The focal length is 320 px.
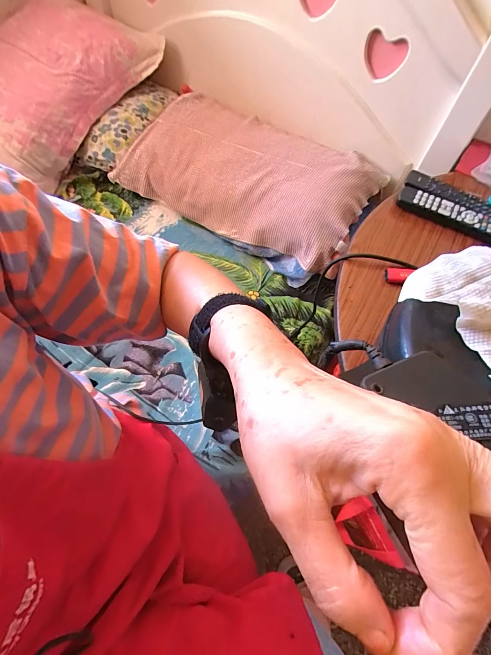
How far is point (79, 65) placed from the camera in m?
0.822

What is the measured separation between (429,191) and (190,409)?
0.614 m

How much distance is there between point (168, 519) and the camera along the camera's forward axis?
1.381 ft

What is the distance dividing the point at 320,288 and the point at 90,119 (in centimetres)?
77.1

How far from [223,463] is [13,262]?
53.1cm

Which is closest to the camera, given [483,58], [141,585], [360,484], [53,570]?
[360,484]

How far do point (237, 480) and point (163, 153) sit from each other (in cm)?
84.0

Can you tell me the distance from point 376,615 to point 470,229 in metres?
0.597

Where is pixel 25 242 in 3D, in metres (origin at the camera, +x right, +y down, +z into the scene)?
(-0.151, -0.058, 0.216)

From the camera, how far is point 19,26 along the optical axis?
0.810 meters

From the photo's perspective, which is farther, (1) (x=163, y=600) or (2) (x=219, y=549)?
(2) (x=219, y=549)

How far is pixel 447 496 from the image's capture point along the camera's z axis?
0.106m

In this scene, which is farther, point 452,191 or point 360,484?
point 452,191

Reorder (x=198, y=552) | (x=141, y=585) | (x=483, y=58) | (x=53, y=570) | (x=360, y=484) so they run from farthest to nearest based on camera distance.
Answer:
(x=483, y=58) > (x=198, y=552) > (x=141, y=585) > (x=53, y=570) > (x=360, y=484)

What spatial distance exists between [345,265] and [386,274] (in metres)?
0.063

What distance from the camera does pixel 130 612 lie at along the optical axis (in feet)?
1.231

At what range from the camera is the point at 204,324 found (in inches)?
9.35

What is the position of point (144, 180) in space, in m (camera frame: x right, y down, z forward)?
(-0.283, -0.411, 0.880)

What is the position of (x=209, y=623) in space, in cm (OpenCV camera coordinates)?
(-4.4, 36.1, 38.5)

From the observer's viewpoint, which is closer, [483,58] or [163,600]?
[163,600]

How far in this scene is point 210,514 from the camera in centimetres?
48.5

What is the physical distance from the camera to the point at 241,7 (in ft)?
2.487

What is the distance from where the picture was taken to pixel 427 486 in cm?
10.6
